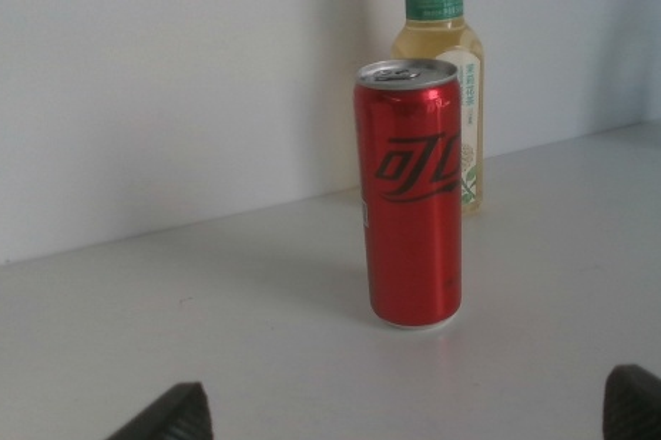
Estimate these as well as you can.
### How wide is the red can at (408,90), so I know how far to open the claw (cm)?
5.4 cm

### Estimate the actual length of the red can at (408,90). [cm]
15.4 cm

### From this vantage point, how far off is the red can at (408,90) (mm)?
314 mm

